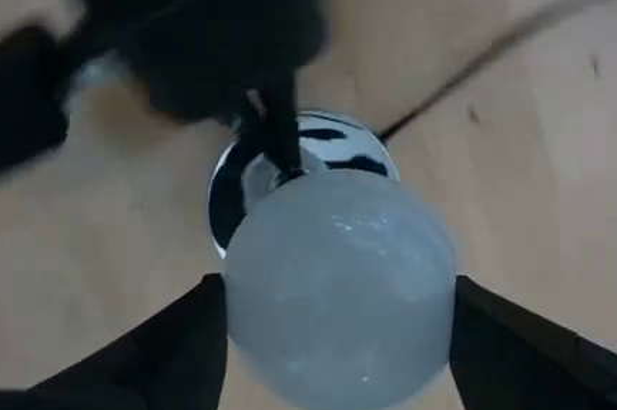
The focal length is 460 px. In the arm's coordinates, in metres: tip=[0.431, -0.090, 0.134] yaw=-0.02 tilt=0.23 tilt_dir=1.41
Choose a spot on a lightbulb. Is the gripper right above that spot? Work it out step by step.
Lightbulb: pixel (339, 309)
Where the gripper would land: (334, 288)
Gap right in the image ≈ 0.000 m
Gap up in the image ≈ -0.001 m
Image right, in the arm's axes = (cos(yaw), sin(yaw)) = (cos(-0.02), sin(-0.02)) = (1.000, -0.020)
Image up, in the arm's axes = (-sin(yaw), cos(yaw)) = (0.020, 1.000)
Move = gap right × image right + gap up × image up = 0.000 × (1.000, -0.020) + (-0.001) × (0.020, 1.000) = (0.000, -0.001) m
Goal = tip + move = (0.431, -0.090) + (0.000, -0.001) = (0.431, -0.091) m
Length of the move = √(0.000² + (-0.001)²) = 0.001 m
Lined up (within 0.02 m)? 0.001 < 0.02, so yes
